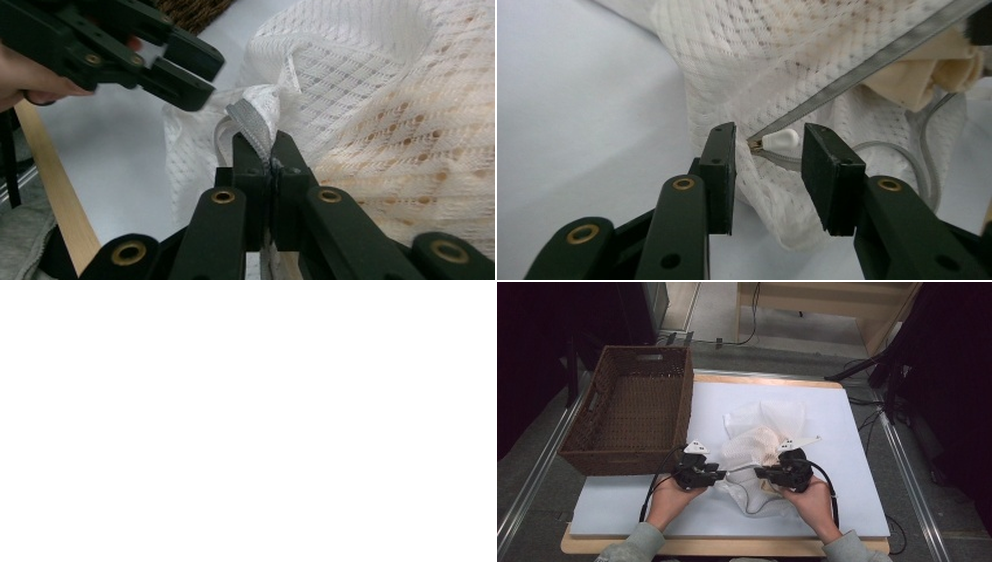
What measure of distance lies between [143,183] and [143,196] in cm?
1.1

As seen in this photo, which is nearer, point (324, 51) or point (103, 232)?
point (324, 51)

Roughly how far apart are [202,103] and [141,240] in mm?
125

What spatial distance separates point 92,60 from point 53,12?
2.9 centimetres

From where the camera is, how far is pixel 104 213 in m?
0.235

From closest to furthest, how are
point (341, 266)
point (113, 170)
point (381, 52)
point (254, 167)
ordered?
point (341, 266)
point (254, 167)
point (381, 52)
point (113, 170)

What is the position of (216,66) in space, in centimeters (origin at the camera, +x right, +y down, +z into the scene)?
(-2.1, -5.0, 19.3)

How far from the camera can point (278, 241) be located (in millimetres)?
82

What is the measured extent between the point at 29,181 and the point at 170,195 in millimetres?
1162

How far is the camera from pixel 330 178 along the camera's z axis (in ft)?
0.531

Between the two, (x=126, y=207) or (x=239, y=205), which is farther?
(x=126, y=207)

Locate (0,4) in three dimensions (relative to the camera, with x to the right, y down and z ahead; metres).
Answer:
(-0.118, -0.064, 0.132)

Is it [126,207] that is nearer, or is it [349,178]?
[349,178]

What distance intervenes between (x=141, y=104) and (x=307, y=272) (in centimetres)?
24.6

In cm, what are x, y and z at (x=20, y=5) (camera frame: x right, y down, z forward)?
(-11.1, -6.5, 13.5)

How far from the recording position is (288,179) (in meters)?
0.079

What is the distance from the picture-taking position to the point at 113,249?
57 mm

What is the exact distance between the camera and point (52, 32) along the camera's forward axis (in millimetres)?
140

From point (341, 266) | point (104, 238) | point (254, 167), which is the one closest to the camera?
point (341, 266)

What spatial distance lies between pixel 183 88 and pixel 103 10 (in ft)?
0.226

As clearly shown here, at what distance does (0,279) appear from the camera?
24.7 cm

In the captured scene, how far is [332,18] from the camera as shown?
0.196 meters

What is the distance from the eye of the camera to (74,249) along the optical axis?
9.17 inches
